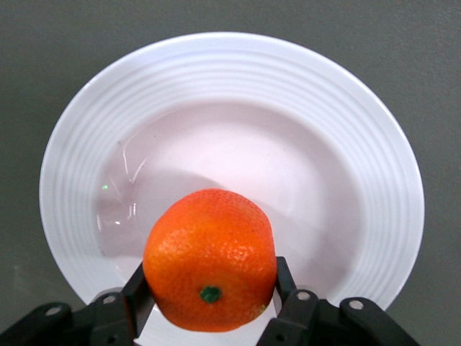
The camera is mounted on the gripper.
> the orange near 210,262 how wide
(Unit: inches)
2.4 in
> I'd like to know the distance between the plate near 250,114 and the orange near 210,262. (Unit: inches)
3.2 in
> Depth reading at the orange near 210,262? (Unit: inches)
4.6 in
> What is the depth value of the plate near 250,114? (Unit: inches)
6.0 in
